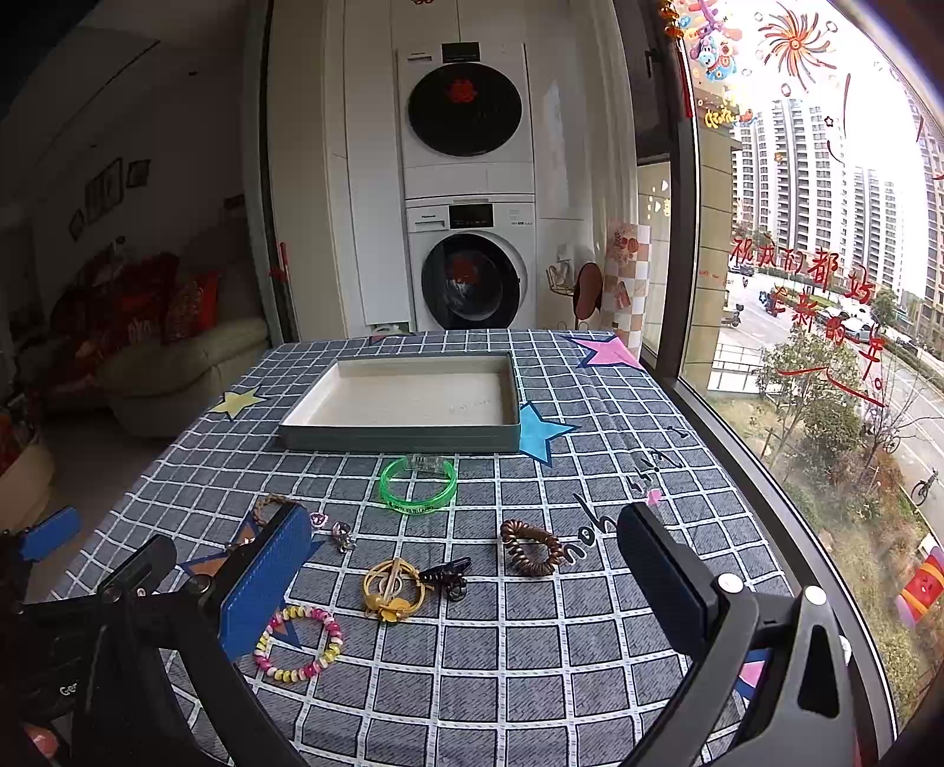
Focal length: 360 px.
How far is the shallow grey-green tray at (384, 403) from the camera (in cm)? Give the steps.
Actual size ≈ 30.2 cm
Edges: (296, 403), (518, 402)
Apparent size = √((518 − 296)² + (403 − 402)²) = 222 px
Depth = focal length × actual size ÷ apparent size = 360 × 30.2 ÷ 222 = 49.0 cm
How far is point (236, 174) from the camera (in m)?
1.70
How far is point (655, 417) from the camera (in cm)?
43.4
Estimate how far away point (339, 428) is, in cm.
39.3
